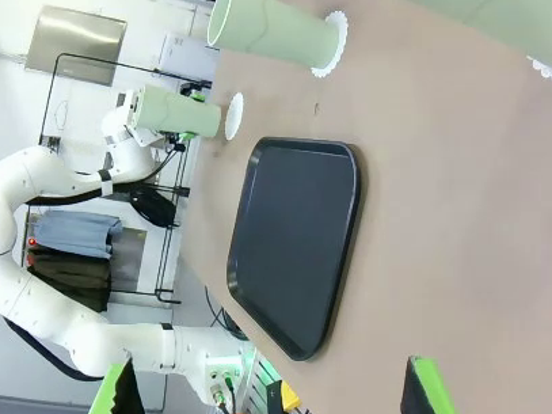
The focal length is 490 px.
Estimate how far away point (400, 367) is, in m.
0.421
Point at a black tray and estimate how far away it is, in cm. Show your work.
Position in the image: (303, 185)
Opposite edges: (271, 336), (312, 141)
Size in the image = √((312 − 271)² + (336 − 141)²) = 199 px
Actual size ≈ 26.4 cm
Distance = focal length × actual size / size in the image = 490 × 26.4 / 199 = 65.0 cm
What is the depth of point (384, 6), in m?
0.517
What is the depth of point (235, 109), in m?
0.966
